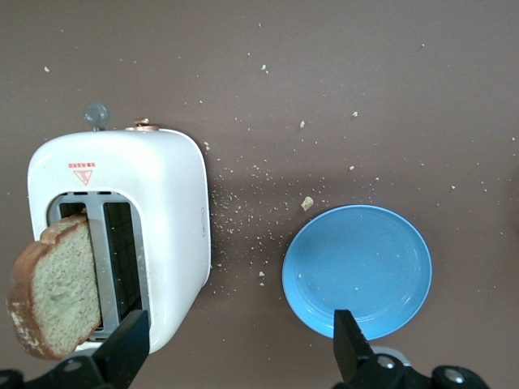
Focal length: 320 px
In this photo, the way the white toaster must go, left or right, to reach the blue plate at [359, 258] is right.
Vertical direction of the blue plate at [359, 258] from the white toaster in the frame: down
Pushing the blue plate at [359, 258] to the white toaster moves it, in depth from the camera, closer
